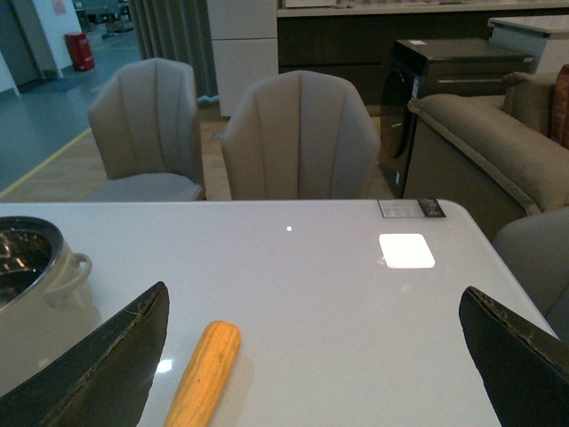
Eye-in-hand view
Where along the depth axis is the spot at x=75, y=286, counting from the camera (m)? It's roughly 0.425 m from the lens.
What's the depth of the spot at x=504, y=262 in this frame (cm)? Estimated at 65.4 cm.
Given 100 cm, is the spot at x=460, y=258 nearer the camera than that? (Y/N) Y
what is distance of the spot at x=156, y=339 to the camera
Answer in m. That's 0.092 m.
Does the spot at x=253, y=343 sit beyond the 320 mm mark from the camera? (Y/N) Y
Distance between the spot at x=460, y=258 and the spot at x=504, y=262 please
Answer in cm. Just about 7.8 cm.
